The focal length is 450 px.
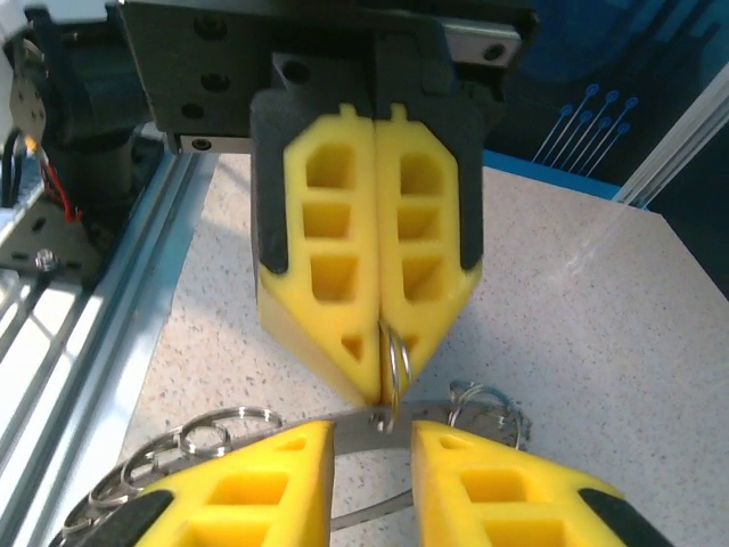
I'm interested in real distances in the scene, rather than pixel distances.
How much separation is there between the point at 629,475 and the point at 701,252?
47.2 centimetres

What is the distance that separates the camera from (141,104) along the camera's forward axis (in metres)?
0.315

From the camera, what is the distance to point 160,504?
2.40 inches

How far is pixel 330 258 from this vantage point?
0.094 metres

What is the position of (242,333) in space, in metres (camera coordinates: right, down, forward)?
(-0.097, 0.043, 0.347)

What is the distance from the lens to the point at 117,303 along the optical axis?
342mm

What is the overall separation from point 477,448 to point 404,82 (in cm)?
7.8

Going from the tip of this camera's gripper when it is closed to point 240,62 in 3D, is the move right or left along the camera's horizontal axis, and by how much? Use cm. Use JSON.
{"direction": "left", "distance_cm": 3.1}

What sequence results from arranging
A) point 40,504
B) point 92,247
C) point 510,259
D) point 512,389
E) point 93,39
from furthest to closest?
point 510,259, point 512,389, point 92,247, point 93,39, point 40,504

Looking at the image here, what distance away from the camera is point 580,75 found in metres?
0.650

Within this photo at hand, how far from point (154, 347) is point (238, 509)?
296 mm

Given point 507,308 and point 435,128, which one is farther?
point 507,308

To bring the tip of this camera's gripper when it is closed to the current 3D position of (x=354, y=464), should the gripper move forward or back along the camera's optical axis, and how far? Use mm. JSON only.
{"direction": "forward", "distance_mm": 212}

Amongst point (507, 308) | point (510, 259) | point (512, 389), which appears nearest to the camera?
point (512, 389)

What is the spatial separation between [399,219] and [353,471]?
248mm

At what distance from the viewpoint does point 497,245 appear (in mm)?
537

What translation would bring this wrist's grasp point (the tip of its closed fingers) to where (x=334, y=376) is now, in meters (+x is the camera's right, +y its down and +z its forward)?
(-0.008, -0.013, 0.005)

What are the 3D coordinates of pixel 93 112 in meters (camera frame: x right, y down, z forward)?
(-0.180, -0.110, 0.292)

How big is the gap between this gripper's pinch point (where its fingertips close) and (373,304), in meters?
0.029

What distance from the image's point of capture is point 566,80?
65.3 cm

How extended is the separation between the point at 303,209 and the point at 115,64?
28.4cm

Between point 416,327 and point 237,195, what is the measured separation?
395 millimetres

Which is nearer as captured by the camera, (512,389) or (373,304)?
(373,304)

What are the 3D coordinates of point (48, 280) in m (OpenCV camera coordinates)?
(-0.234, 0.002, 0.325)

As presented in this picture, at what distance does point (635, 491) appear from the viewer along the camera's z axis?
359 mm

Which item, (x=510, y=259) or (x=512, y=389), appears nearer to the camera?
(x=512, y=389)

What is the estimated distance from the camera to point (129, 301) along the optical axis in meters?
0.347
